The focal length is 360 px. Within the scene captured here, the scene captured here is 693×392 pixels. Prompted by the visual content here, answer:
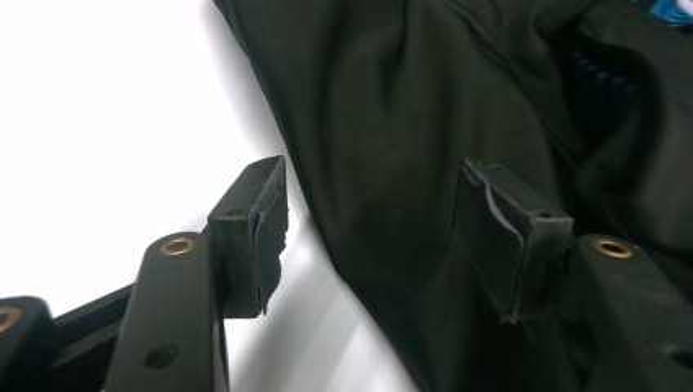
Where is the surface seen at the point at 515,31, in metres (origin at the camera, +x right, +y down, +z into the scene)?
(0.106, -0.103, 0.220)

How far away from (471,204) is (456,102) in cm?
10.4

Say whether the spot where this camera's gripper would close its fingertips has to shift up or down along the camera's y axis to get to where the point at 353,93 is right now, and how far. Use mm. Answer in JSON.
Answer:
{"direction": "up", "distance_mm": 50}

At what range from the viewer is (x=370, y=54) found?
17.4 cm

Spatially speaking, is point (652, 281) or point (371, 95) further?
point (371, 95)

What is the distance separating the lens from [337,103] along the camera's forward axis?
162 millimetres

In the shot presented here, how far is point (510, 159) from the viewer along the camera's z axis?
7.13 inches

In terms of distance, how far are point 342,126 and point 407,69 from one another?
2.01 inches

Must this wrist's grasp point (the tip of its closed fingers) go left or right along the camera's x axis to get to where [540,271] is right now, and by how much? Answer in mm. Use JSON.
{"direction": "right", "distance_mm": 31}

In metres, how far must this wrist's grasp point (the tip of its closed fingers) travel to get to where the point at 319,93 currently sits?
0.073

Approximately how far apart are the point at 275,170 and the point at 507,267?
0.202 ft

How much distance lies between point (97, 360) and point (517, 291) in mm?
82

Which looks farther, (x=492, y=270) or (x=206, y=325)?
(x=492, y=270)

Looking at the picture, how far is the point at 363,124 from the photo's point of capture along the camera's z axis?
165 mm

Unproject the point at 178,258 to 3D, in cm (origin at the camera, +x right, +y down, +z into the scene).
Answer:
(-3.2, 1.2, 6.7)

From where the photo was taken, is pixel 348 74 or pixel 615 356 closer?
pixel 615 356

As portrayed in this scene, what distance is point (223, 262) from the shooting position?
0.075m

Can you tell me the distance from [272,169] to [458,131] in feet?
0.384

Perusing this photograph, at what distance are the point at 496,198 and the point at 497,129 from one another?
112 millimetres

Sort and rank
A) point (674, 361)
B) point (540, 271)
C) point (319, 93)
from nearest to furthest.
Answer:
point (674, 361) → point (540, 271) → point (319, 93)

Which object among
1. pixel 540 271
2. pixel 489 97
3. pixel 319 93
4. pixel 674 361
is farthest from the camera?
pixel 489 97

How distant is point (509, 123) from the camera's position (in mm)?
186

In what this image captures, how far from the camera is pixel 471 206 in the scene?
0.316 feet

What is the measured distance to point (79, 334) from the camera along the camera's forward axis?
0.062m

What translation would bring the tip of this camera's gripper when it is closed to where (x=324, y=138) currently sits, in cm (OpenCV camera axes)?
(-2.0, -2.8, 4.6)

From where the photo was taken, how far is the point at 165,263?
0.217 feet

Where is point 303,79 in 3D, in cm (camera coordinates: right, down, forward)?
(-1.9, -5.2, 15.8)
